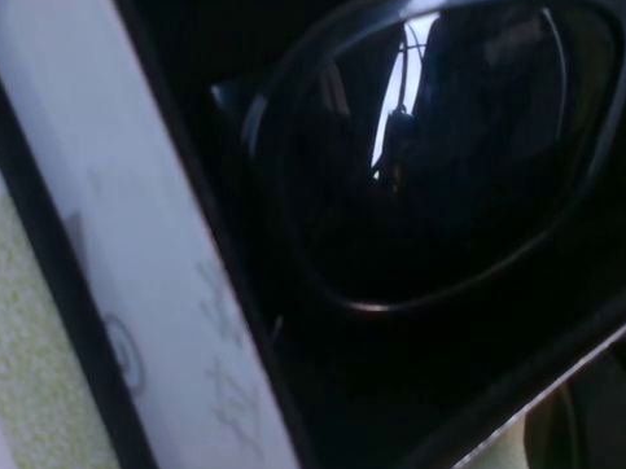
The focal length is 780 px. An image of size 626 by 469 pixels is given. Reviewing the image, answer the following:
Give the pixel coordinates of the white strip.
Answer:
[112,271]

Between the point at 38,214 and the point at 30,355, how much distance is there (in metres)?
0.02

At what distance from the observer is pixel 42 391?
10.1 centimetres

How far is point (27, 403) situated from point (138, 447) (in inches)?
0.60

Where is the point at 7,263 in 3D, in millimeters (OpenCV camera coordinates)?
(-40, 4, 101)

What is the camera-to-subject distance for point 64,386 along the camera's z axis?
10.2cm

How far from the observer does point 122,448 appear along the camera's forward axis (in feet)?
0.33

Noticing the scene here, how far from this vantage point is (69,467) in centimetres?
10.1

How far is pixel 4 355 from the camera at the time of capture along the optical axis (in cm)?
10.0

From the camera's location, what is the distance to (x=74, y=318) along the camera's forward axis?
0.10m

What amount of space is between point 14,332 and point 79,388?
0.036 ft

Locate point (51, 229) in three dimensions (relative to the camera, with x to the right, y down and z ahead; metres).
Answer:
(-0.033, -0.001, 0.098)

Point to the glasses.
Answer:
[447,154]

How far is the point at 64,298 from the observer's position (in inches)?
3.90

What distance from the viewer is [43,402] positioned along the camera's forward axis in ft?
0.33
